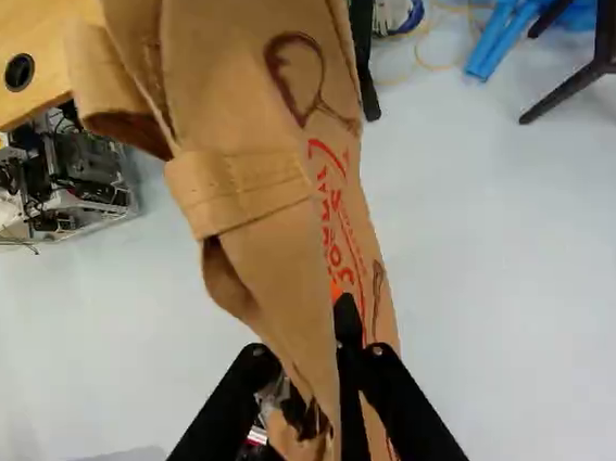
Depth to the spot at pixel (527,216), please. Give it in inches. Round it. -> 40 inches.
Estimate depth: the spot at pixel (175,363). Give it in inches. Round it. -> 49 inches.
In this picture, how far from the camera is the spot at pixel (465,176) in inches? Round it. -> 42 inches.
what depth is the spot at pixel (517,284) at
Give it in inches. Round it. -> 40 inches.
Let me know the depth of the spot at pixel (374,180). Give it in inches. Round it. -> 45 inches.
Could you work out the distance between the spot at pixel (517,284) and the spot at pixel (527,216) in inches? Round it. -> 11 inches.
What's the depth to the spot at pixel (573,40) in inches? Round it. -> 40 inches.
